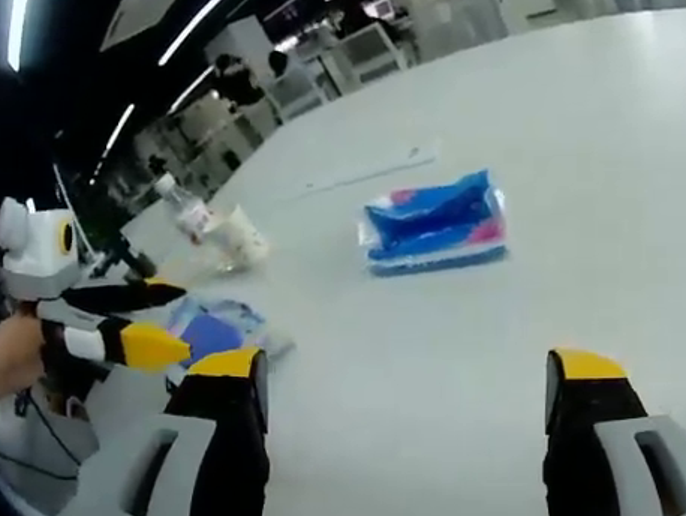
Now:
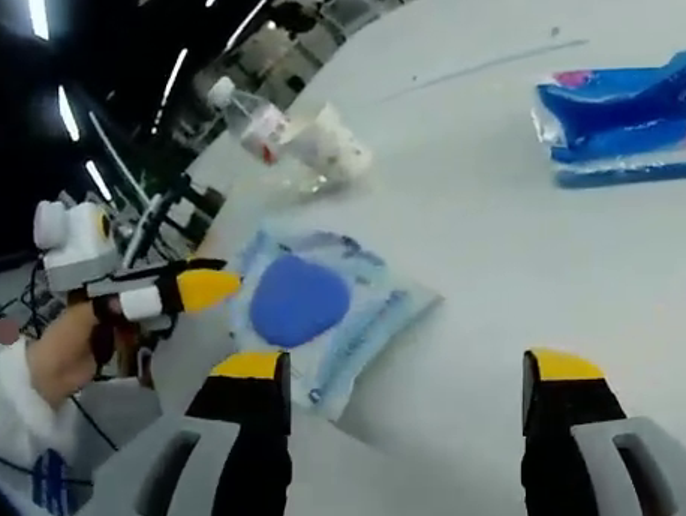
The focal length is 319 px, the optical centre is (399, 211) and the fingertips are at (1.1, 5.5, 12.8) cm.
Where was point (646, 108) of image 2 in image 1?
[440, 219]
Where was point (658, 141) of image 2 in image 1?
[446, 242]
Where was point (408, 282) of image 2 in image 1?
[276, 333]
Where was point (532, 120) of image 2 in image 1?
[358, 231]
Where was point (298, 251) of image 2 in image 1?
[213, 312]
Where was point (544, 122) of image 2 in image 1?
[366, 232]
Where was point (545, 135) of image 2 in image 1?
[365, 241]
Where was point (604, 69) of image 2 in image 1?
[423, 188]
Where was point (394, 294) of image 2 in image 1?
[266, 339]
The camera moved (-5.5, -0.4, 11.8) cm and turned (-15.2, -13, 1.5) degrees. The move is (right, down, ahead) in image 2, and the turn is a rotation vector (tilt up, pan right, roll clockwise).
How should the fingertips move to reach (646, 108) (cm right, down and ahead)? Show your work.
Same point in image 1: (440, 219)
Lens distortion: too large to triangulate
Depth by eye ≈ 14.7 cm
Right of the camera ≈ 15.5 cm
Down from the camera ≈ -6.4 cm
From the fingertips = (right, down, depth) − fingertips = (15.5, -6.4, 14.7) − (1.1, 5.5, 12.8) = (14.4, -11.9, 1.9) cm
Between the fingers? no
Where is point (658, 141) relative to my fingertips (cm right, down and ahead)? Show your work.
Same point in image 1: (446, 242)
Lens distortion: too large to triangulate
Depth by eye ≈ 14.2 cm
Right of the camera ≈ 15.7 cm
Down from the camera ≈ -4.2 cm
From the fingertips = (right, down, depth) − fingertips = (15.7, -4.2, 14.2) − (1.1, 5.5, 12.8) = (14.6, -9.7, 1.4) cm
Between the fingers? no
